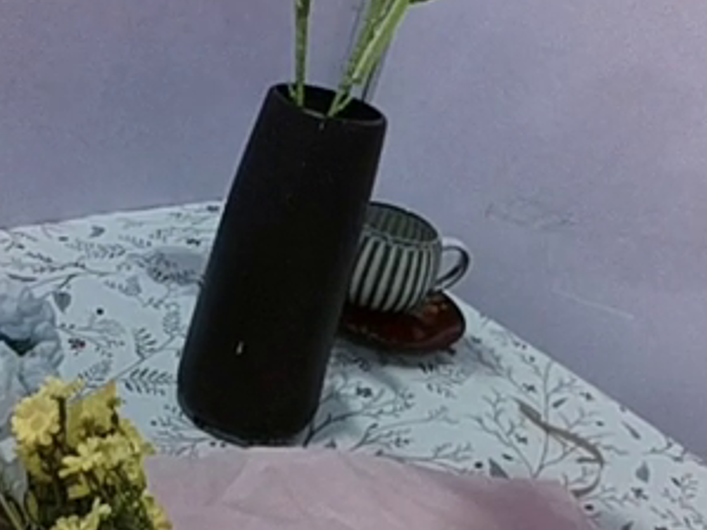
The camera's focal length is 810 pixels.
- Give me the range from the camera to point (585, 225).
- 30.6 inches
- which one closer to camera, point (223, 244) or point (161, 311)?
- point (223, 244)
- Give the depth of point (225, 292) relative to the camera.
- 18.6 inches
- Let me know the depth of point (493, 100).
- 32.4 inches
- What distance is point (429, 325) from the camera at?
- 27.2 inches
